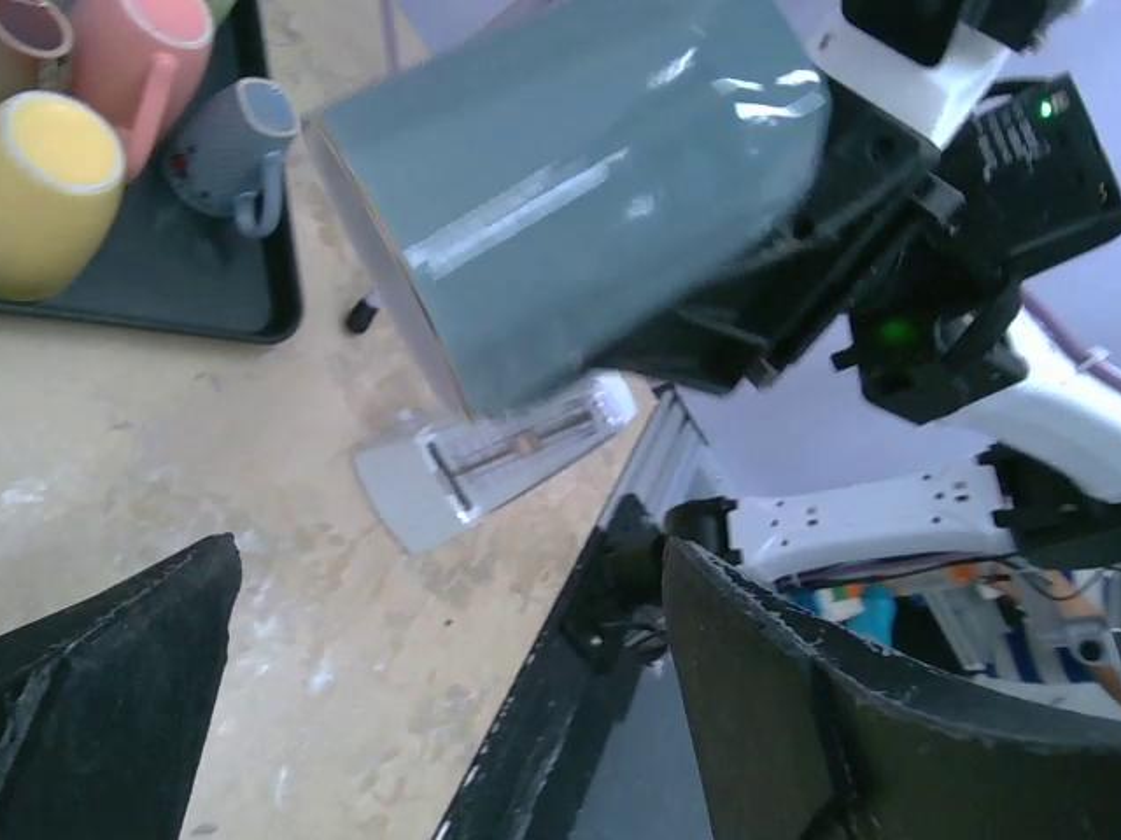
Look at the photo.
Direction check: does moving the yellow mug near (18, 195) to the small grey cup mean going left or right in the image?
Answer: right
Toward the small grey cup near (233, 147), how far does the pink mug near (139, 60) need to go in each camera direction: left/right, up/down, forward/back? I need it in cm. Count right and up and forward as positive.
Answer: [3.8, -3.2, 5.4]
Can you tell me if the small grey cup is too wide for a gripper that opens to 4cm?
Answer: Yes
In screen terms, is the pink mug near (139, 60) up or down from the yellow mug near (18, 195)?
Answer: up
